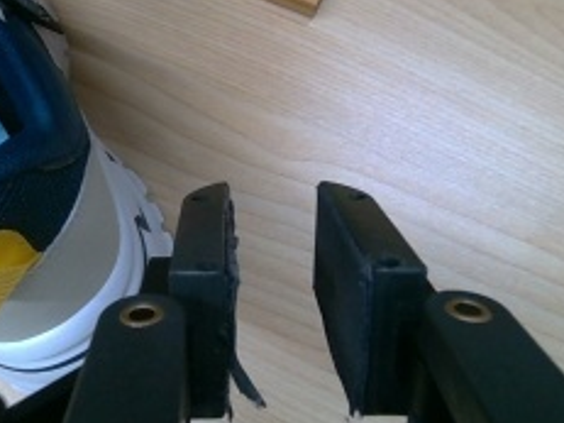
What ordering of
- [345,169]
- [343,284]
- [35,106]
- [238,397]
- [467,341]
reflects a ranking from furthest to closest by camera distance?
[345,169]
[238,397]
[35,106]
[343,284]
[467,341]

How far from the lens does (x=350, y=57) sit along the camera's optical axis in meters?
0.230

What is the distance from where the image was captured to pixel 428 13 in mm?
237

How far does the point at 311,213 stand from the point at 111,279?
0.282 ft

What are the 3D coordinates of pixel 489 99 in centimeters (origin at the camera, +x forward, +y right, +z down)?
(23.0, 8.7, -4.8)

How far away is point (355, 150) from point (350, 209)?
128mm

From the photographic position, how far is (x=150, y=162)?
21.3 centimetres

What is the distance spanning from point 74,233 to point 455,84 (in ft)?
0.556

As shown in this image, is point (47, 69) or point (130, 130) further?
point (130, 130)

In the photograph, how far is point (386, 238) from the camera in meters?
0.086

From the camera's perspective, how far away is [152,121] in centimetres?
21.7

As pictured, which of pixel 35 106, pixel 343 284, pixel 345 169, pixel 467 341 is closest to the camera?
pixel 467 341

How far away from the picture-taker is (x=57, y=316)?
0.487 feet

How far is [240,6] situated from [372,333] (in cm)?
19.0

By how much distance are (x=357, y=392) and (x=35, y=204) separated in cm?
8.3

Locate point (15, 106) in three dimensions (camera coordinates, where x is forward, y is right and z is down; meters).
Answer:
(0.144, -0.076, -0.030)

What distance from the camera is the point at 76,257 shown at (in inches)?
5.60

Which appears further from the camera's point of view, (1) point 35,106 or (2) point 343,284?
(1) point 35,106

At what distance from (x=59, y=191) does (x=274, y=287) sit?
10.0 cm

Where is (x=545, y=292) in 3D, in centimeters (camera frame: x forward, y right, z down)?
(21.4, 10.0, 3.1)

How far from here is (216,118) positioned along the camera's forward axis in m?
0.220

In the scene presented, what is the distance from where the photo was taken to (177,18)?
229 millimetres

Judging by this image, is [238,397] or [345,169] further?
[345,169]
